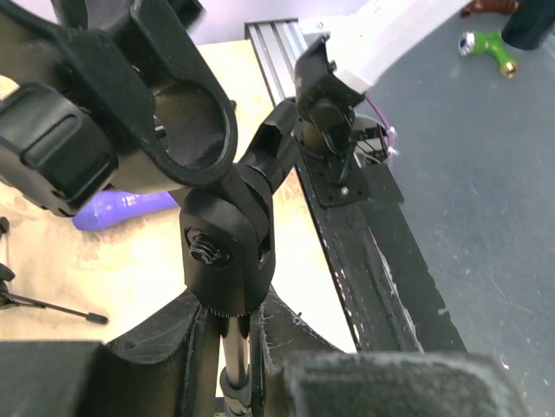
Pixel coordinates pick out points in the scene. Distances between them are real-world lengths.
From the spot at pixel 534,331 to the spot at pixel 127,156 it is 50.3 cm.
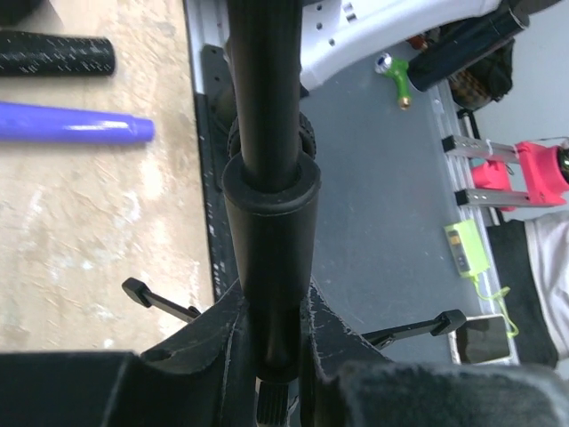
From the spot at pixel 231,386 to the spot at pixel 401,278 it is 55.5 cm.
